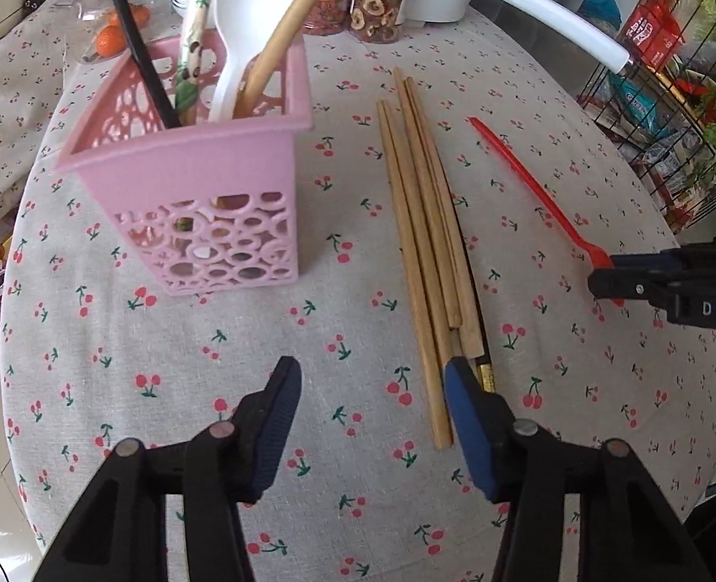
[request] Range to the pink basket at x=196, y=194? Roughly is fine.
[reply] 4 inches.
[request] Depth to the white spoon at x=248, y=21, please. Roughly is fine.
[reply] Roughly 3 inches from the viewpoint.
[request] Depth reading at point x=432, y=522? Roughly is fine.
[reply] Estimated at 5 inches.
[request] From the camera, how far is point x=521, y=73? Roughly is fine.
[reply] About 12 inches.
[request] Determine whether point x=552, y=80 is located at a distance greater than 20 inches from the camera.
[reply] Nope.
